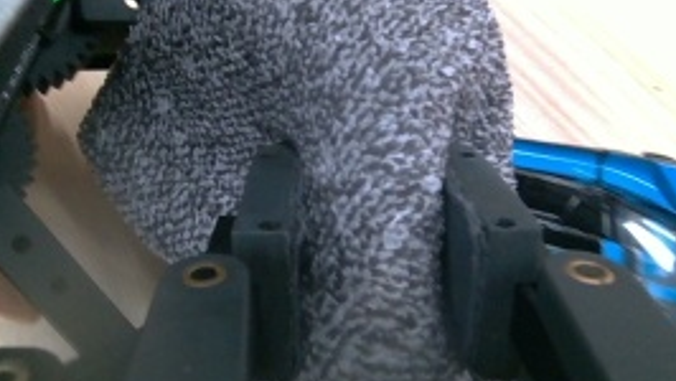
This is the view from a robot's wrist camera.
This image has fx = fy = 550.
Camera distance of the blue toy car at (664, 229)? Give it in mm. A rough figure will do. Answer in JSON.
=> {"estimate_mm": 123}
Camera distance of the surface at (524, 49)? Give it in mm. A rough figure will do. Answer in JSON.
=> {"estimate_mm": 170}
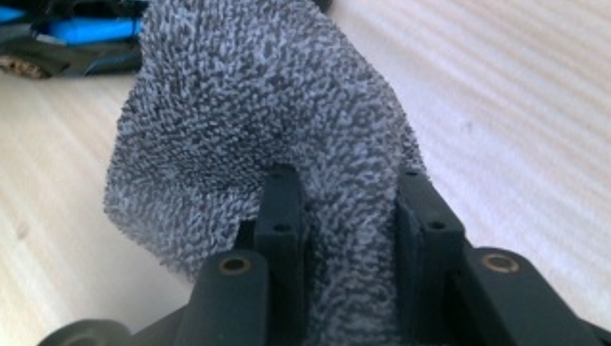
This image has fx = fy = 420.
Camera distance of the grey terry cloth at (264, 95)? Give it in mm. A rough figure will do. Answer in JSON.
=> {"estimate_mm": 85}
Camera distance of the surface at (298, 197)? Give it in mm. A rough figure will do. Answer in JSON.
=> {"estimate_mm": 81}
